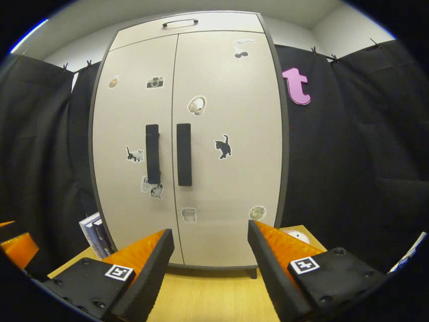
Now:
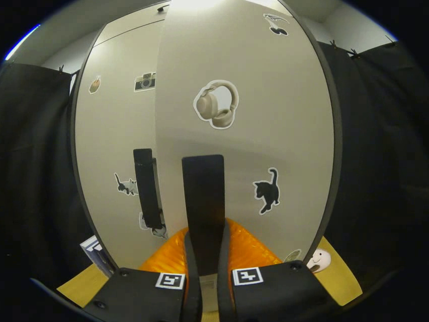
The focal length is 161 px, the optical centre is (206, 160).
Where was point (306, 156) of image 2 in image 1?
[242, 126]
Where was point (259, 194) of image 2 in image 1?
[216, 144]
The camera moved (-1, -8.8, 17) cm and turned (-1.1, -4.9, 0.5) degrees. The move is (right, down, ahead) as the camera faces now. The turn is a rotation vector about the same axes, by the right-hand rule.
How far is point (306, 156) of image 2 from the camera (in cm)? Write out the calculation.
Same point in image 1: (242, 126)
Lens distortion: too large to triangulate
Depth by eye ≈ 16.7 cm
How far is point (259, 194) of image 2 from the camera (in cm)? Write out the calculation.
Same point in image 1: (216, 144)
Lens distortion: too large to triangulate
Depth by eye ≈ 17.0 cm
